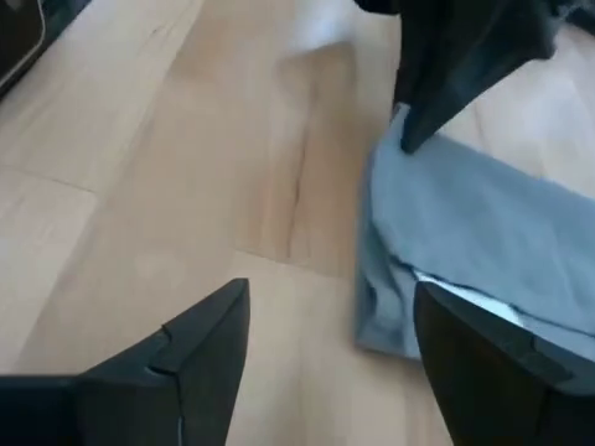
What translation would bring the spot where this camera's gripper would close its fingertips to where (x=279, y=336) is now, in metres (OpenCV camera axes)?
(-0.016, 0.018, 0.024)

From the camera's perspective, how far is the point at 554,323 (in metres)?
0.182

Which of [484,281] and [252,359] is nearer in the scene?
[252,359]

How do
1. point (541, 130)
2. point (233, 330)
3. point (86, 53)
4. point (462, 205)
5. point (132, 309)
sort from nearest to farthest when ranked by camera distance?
point (233, 330), point (132, 309), point (86, 53), point (462, 205), point (541, 130)

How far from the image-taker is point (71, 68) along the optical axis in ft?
0.539

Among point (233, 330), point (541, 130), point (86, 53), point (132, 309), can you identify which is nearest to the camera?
point (233, 330)

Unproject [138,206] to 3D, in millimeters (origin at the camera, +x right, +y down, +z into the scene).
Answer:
(-56, -6, 141)

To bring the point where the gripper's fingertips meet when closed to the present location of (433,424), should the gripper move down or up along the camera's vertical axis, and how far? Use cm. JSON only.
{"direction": "down", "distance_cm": 4.9}

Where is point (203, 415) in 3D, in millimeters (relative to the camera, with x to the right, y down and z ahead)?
(-16, 33, 68)

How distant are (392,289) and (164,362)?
112mm

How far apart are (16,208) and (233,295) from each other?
0.084 metres

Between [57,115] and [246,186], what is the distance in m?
0.075

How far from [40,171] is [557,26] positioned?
22.2 cm

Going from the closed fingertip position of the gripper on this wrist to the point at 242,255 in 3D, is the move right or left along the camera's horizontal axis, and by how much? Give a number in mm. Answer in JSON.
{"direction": "left", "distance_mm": 30}

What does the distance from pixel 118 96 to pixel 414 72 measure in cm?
13.8

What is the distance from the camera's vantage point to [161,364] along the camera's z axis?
6.0cm

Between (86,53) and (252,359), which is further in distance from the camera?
(86,53)

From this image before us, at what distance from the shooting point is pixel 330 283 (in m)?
0.151

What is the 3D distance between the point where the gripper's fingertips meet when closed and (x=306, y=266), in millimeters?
43

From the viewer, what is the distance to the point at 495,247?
0.196 meters

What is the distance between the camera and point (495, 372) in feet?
0.228

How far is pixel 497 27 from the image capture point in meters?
0.184

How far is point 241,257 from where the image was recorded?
14.4 cm

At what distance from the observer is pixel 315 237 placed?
0.161 metres

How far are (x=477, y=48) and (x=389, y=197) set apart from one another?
8.2 centimetres

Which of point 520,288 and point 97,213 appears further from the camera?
point 520,288

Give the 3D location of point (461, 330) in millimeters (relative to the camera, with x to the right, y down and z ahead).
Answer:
(33, 21, 80)
